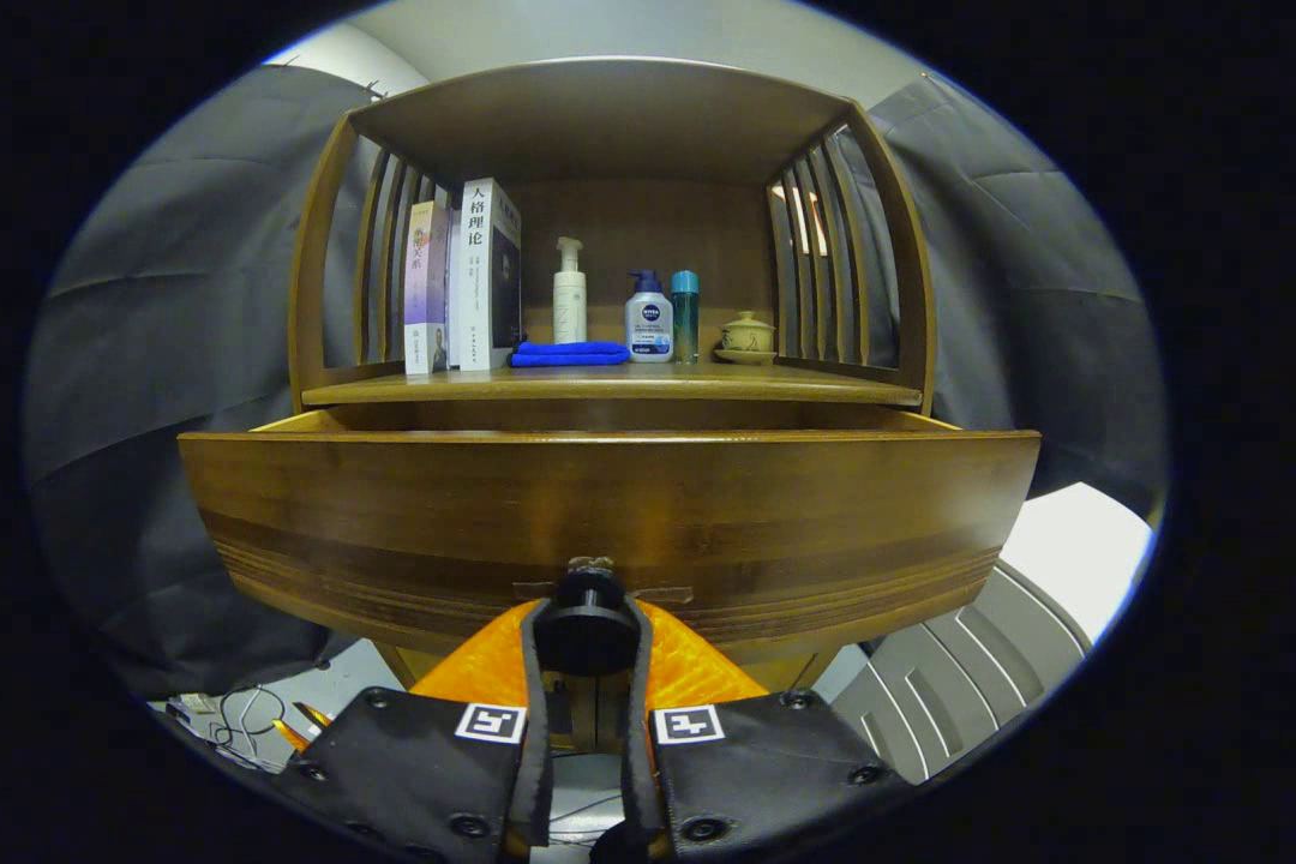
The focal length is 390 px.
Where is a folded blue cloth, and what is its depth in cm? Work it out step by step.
Location: (569, 349)
Edges: (513, 354), (630, 354)
Size in the image = 630 - 513 = 117 px
Real size ~ 13.2 cm
Depth = focal length * real size / size in the image = 390 * 13.2 / 117 = 44.0 cm
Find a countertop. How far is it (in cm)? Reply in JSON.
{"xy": [816, 382], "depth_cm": 27.1}
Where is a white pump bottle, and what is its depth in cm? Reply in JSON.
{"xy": [569, 295], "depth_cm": 46.0}
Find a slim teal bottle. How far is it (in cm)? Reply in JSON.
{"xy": [683, 316], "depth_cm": 46.8}
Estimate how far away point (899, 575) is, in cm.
14.5
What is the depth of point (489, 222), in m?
0.349
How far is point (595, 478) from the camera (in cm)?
14.0
